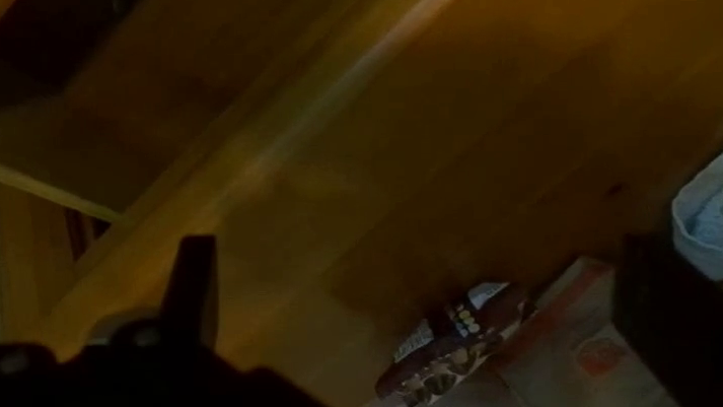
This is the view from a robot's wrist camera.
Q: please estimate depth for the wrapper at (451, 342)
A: 438 mm or so.
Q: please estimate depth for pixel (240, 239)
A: 346 mm or so.
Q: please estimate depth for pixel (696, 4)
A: 361 mm or so.
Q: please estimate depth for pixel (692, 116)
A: 433 mm or so.
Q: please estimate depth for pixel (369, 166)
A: 347 mm or so.
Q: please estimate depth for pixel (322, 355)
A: 454 mm or so.
